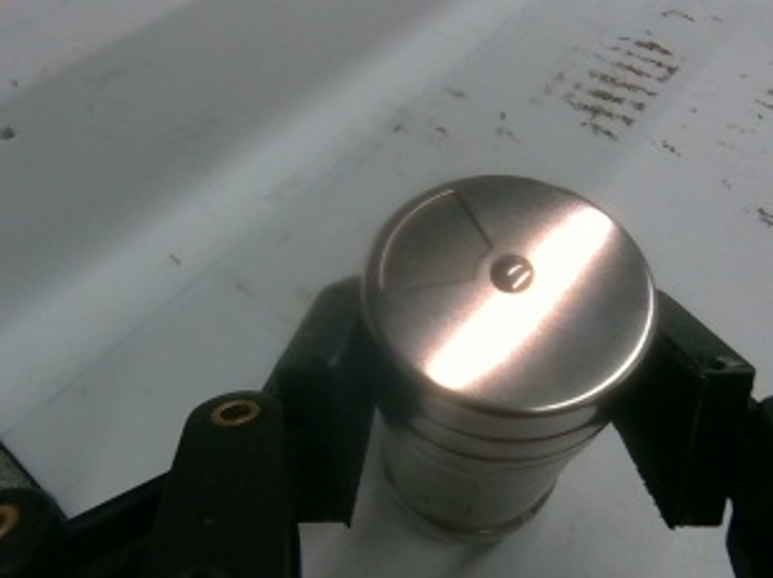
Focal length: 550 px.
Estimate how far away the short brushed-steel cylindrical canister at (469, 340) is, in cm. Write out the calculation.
True size ≈ 3.1 cm
Endpoints: (364, 281), (602, 415)
Apparent size = √((602 − 364)² + (415 − 281)²) = 273 px
Depth = focal length × true size / apparent size = 550 × 3.1 / 273 = 6.2 cm
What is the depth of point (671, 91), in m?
0.226
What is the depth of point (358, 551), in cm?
12.9
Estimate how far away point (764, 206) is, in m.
0.191
